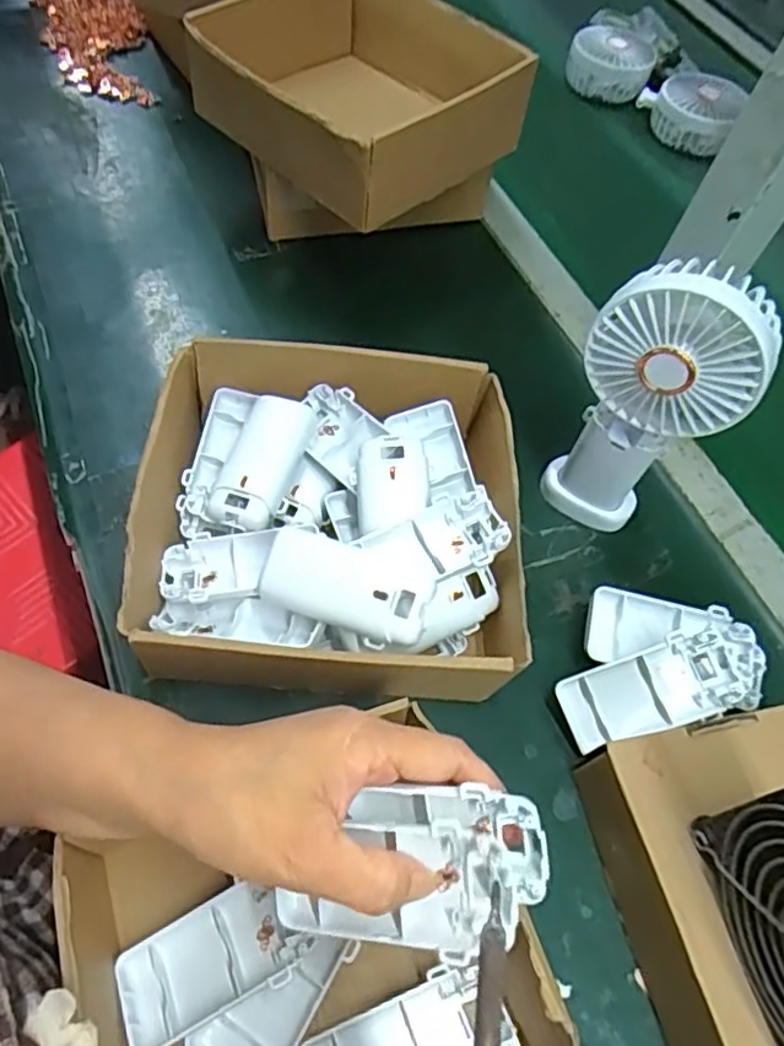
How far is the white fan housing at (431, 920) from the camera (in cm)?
27.5
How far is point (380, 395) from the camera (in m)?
0.392
